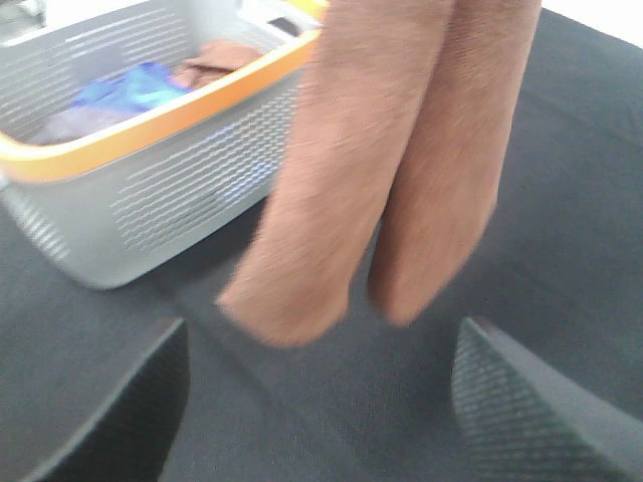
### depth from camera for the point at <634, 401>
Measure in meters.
The depth is 0.468 meters.

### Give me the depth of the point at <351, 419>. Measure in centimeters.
I'd estimate 44.2 centimeters.

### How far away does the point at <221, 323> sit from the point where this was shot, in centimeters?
49.0 centimeters.

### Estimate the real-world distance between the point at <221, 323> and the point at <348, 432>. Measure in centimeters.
Just about 15.6 centimeters.

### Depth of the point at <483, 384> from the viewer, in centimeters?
It's 10.8 centimeters away.

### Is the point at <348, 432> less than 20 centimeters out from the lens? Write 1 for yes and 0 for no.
0

